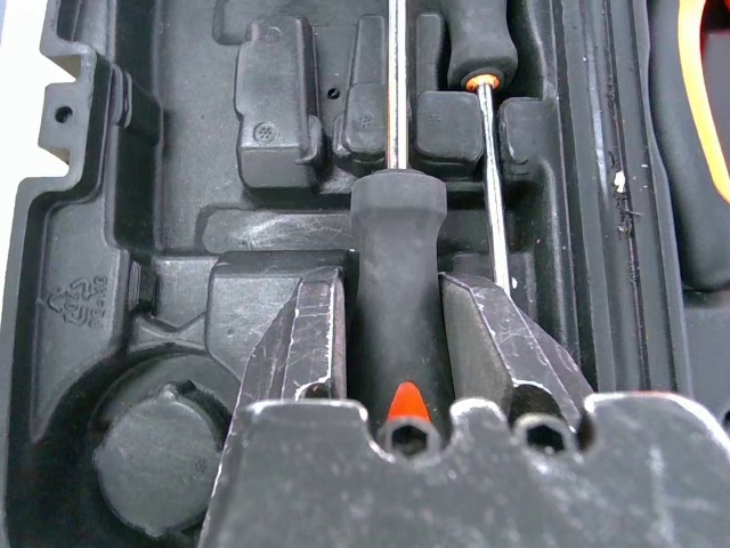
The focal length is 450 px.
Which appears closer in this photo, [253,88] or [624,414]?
[624,414]

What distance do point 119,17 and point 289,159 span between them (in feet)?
0.229

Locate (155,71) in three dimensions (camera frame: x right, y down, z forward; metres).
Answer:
(-0.063, -0.062, 0.137)

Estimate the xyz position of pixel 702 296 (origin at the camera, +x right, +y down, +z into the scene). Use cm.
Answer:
(7.7, 0.5, 10.0)

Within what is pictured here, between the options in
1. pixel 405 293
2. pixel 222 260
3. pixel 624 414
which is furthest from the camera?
pixel 222 260

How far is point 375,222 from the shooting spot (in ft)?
0.300

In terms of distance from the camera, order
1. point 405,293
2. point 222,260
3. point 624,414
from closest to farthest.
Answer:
1. point 624,414
2. point 405,293
3. point 222,260

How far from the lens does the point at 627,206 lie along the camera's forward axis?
0.334 ft

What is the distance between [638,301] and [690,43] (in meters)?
0.067

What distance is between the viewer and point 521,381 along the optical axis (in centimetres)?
6.1

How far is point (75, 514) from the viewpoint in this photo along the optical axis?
104mm

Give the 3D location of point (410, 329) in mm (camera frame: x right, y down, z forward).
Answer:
(9, 11, 85)

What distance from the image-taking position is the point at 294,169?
112 millimetres

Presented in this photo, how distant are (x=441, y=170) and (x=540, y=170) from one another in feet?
0.079

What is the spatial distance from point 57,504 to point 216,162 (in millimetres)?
95

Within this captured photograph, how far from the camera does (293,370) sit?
0.206 feet

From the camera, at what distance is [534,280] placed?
11.1 cm

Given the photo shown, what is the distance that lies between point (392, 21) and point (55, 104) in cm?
8.9

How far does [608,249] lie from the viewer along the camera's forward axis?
0.101 meters

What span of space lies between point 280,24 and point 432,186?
0.218ft

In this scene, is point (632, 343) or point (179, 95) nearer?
point (632, 343)

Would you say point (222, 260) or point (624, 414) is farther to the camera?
point (222, 260)

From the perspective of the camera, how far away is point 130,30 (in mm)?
131
